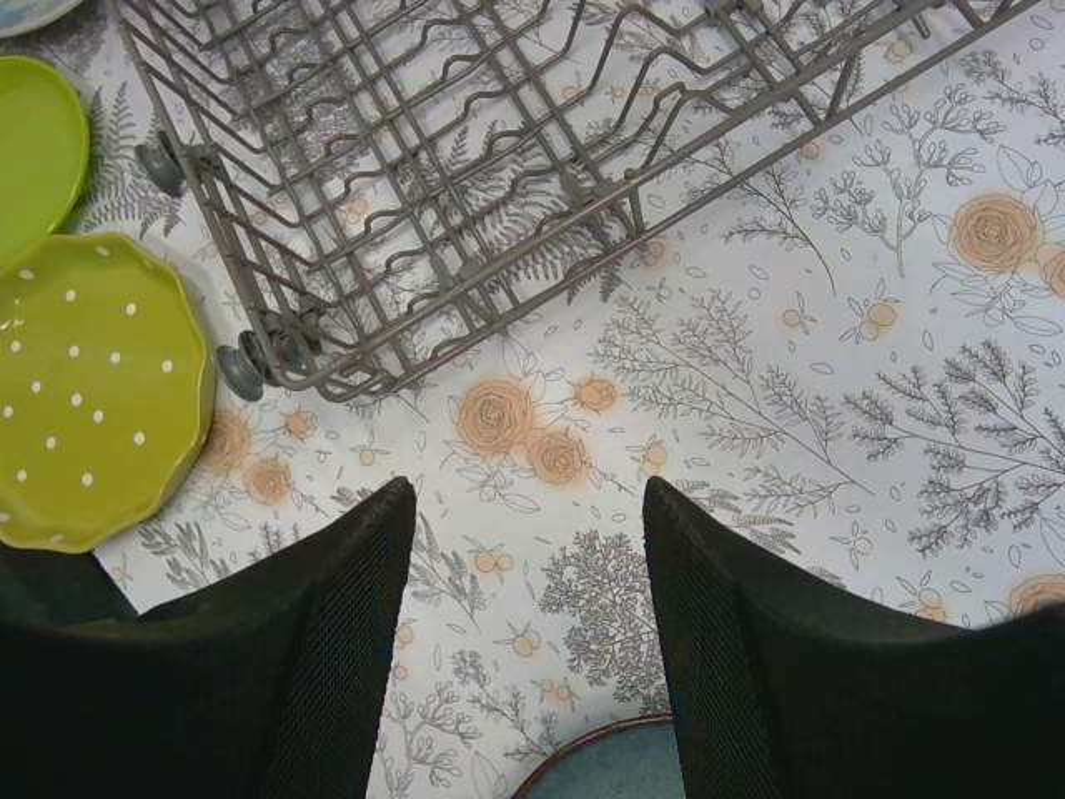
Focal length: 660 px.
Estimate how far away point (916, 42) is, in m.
0.331
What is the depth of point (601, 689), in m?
0.328
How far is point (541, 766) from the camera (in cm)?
30.4
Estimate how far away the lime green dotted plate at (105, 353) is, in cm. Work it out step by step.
Real size ≈ 18.3 cm
Opposite edges: (107, 235), (107, 536)
Apparent size = 536 - 235 = 301 px
Distance from the camera = focal length × real size / apparent size = 660 × 18.3 / 301 = 40.1 cm
